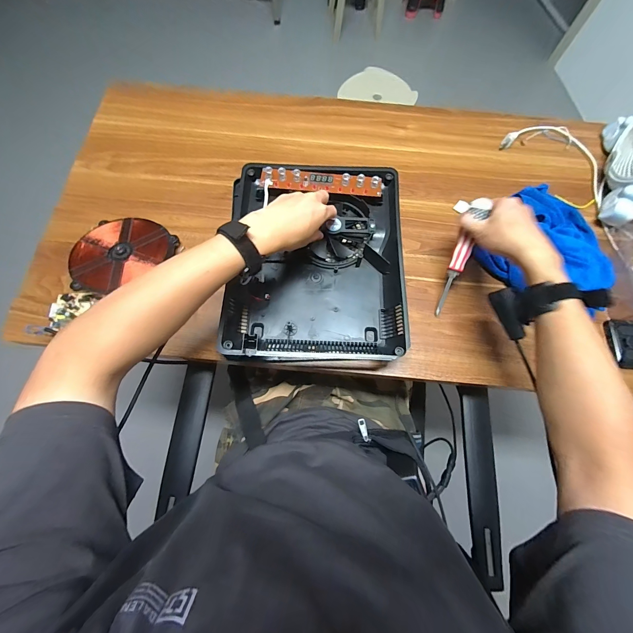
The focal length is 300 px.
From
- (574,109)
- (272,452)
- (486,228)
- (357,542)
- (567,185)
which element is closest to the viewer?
(357,542)

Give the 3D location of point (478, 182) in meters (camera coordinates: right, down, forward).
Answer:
(0.321, -0.265, 0.593)

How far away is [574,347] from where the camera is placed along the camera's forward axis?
0.319 meters

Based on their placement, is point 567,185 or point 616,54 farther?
point 616,54

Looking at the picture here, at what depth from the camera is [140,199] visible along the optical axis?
564mm

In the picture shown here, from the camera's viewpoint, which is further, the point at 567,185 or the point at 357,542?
the point at 567,185

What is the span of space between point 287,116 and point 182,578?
2.443 ft

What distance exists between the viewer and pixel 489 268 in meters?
0.531

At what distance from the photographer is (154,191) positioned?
56.7 centimetres

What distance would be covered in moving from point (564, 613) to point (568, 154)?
0.789 m

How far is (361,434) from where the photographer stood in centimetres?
50.8

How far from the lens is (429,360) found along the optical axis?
476 millimetres

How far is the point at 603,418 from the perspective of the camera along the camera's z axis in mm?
288

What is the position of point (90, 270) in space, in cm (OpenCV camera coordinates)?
(-36.5, -7.4, 48.3)

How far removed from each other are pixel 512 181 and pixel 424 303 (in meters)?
0.338

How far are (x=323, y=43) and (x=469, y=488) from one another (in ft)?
8.115

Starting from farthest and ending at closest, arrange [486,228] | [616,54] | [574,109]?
[574,109] → [616,54] → [486,228]

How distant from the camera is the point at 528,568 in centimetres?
29.5

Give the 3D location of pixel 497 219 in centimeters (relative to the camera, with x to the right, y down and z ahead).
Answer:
(24.5, -13.1, 40.5)

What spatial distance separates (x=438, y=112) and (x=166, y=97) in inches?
22.65

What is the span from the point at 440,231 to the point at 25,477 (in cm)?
62.3

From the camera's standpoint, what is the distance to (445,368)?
0.473 metres

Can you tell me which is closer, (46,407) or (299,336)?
(46,407)
